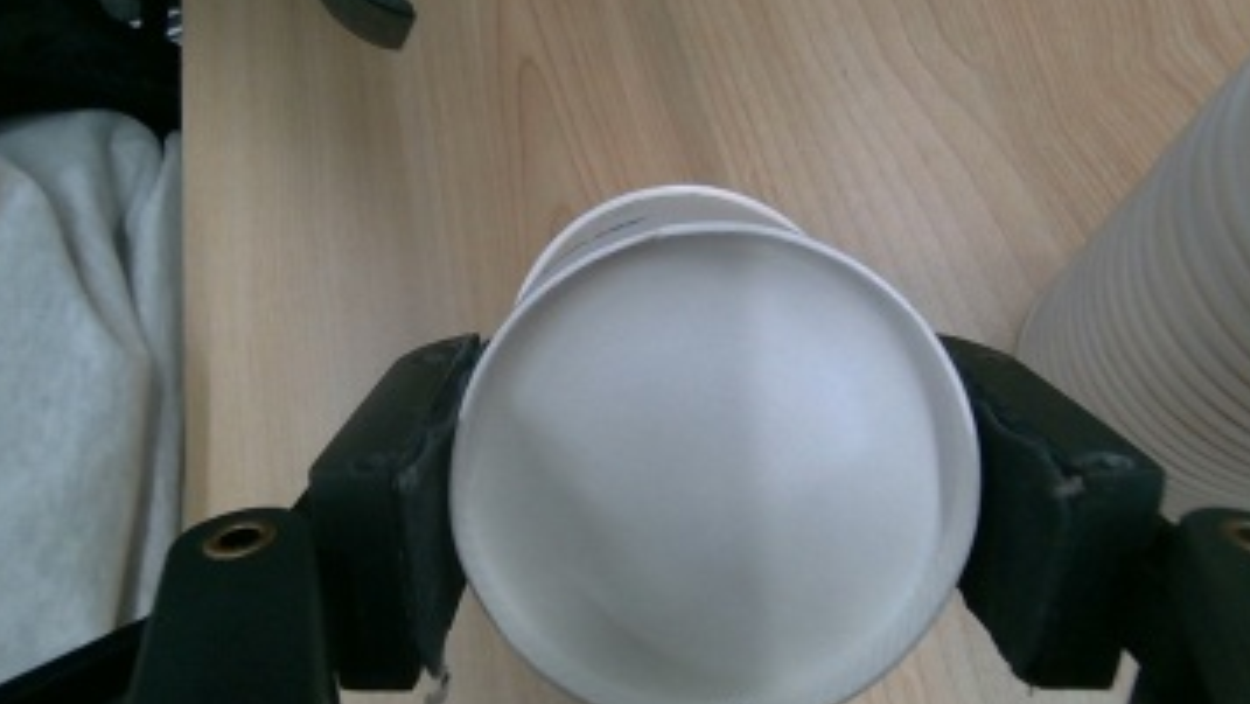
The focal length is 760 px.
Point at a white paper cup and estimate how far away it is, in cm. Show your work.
Position in the image: (716, 453)
Edge pixels: (491, 342), (933, 612)
Apparent size = √((933 - 491)² + (612 - 342)²) = 518 px
Physical size ≈ 5.0 cm
Distance = focal length × physical size / apparent size = 760 × 5.0 / 518 = 7.3 cm
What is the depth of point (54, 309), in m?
0.214
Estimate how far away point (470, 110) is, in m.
0.256
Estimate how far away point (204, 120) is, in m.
0.275
